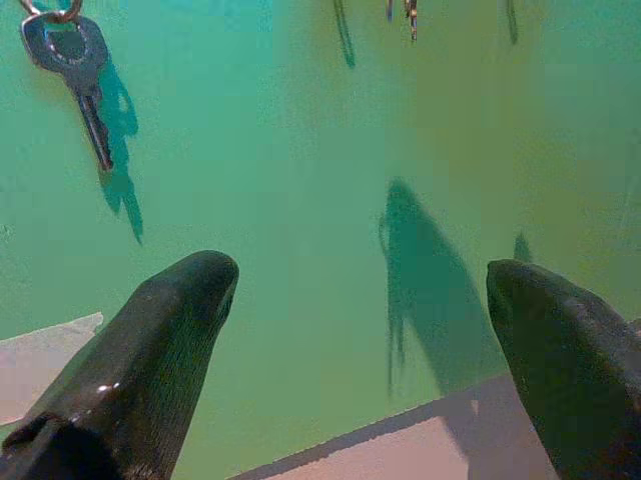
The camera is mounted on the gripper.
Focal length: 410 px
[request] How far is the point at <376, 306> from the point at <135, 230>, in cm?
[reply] 13.9 centimetres
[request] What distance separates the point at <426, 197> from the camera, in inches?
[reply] 8.8 inches
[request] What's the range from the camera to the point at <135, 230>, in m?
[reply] 0.179 metres
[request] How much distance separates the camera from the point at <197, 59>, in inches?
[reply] 6.4 inches
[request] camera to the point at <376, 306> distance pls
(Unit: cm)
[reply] 24.5 centimetres
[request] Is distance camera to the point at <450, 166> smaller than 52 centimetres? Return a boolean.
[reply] true
